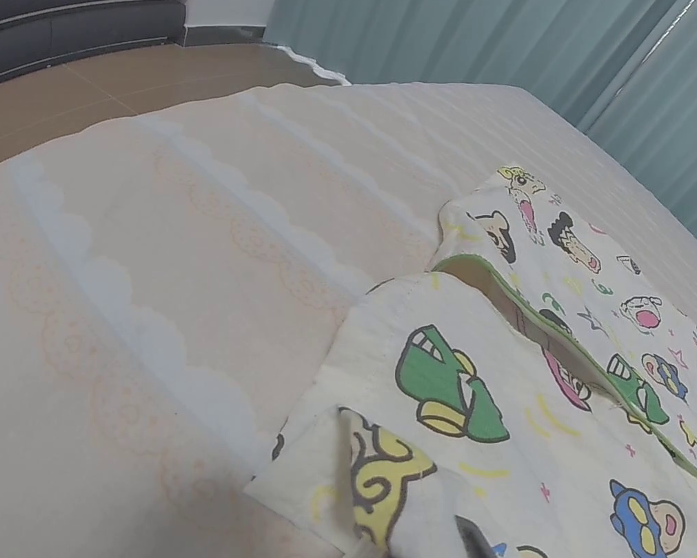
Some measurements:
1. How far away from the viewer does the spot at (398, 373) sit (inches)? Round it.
I'd say 5in.
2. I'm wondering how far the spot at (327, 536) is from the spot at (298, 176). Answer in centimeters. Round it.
17cm
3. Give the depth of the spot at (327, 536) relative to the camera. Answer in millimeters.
The camera is 77mm from the spot at (327, 536).
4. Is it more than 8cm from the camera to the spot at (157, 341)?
Yes.
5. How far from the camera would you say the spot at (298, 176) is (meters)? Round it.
It's about 0.20m away.
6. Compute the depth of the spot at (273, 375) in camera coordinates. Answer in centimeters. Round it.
I'd say 11cm.
